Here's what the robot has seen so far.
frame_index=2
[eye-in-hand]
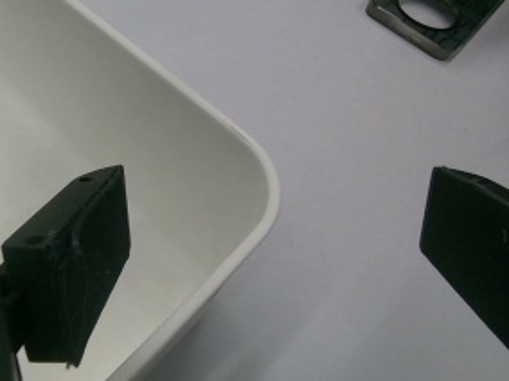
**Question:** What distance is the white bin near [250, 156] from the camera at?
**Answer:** 109 mm

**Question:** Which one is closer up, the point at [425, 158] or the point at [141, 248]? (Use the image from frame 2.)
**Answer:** the point at [141, 248]

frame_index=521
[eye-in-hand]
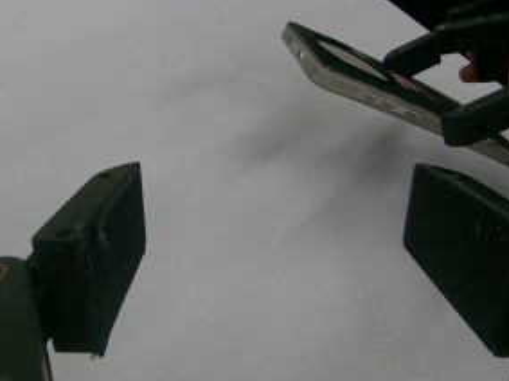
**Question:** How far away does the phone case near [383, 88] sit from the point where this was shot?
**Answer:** 214 mm

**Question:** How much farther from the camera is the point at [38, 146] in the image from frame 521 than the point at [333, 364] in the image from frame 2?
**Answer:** 49 mm

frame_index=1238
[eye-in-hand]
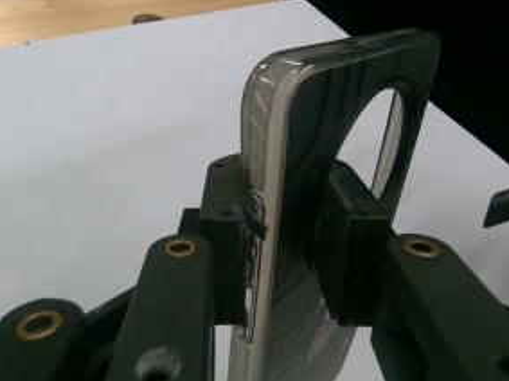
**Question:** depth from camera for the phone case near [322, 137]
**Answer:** 83 mm

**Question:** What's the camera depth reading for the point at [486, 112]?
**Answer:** 808 mm

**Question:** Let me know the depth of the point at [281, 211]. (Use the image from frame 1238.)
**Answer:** 83 mm

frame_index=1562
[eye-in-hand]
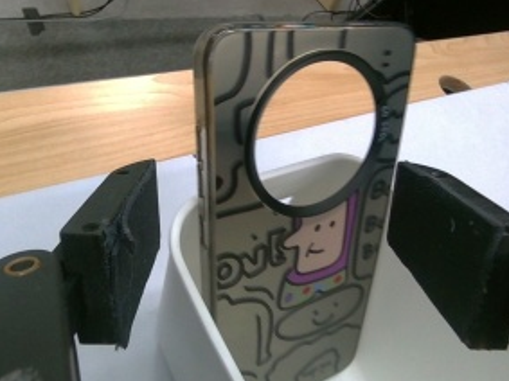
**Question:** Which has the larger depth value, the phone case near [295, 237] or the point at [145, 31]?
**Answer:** the point at [145, 31]

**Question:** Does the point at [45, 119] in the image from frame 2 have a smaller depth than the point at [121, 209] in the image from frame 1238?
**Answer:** yes

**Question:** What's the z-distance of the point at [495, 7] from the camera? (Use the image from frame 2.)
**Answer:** 350 mm

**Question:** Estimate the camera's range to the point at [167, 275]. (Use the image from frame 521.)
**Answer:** 215 mm

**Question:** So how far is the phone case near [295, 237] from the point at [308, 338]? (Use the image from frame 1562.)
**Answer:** 58 mm

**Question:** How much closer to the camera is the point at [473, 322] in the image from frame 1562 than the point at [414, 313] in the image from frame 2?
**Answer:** 121 mm

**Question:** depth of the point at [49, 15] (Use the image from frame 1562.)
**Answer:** 1330 mm

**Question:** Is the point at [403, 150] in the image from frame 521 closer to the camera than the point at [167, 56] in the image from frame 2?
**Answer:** no

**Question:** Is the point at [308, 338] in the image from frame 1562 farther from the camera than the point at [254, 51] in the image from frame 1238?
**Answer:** no

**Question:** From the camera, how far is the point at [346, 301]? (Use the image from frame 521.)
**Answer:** 247 mm

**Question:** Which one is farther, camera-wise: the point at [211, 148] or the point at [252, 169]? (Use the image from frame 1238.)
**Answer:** the point at [211, 148]

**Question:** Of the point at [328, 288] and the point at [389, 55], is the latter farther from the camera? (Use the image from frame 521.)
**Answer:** yes

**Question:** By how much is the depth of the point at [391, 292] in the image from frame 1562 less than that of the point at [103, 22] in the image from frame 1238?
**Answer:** 235 mm

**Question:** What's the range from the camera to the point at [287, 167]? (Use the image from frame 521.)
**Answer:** 289 mm

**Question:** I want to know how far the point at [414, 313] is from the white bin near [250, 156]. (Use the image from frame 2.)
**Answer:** 140 mm

